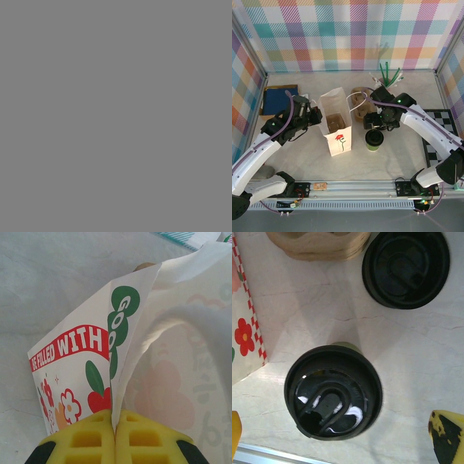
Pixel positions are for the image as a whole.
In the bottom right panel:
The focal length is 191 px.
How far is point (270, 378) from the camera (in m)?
0.298
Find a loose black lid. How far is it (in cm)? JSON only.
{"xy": [405, 268], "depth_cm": 21.4}
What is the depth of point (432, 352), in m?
0.253
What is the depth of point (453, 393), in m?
0.259
